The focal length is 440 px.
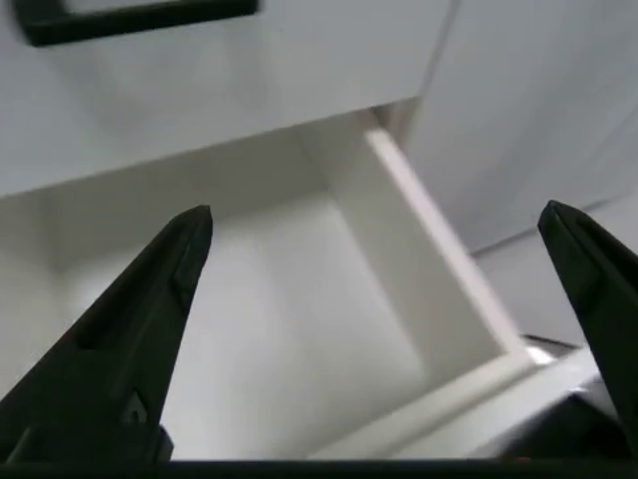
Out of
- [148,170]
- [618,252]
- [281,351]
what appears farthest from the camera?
[148,170]

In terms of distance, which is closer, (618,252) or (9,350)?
(618,252)

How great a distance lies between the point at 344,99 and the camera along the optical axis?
12.84 inches

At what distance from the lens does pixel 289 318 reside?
427 millimetres

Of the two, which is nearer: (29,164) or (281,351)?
(29,164)

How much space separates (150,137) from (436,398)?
244 millimetres

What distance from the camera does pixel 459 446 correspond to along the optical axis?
228mm

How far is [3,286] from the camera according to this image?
310 millimetres

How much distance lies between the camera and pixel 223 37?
0.248m

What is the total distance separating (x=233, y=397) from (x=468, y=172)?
36.3 cm

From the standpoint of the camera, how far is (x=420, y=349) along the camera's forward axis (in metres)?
0.411

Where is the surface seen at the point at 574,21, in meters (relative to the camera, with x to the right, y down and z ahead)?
(0.226, -0.192, 0.369)

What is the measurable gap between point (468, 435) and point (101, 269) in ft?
1.194

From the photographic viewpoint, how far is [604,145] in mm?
676

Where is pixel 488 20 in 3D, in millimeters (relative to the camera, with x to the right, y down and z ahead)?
(129, -166, 322)

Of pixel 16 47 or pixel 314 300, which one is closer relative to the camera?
pixel 16 47

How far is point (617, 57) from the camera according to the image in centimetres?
45.5

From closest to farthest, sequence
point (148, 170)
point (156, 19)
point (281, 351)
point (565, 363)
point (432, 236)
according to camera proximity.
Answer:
point (156, 19) < point (565, 363) < point (432, 236) < point (281, 351) < point (148, 170)

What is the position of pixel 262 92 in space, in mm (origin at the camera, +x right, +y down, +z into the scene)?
(-37, -96, 290)

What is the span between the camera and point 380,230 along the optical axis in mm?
410

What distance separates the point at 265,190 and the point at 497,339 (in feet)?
0.990

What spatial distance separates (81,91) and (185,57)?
0.185 feet

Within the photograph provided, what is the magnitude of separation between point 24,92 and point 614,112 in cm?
67.6
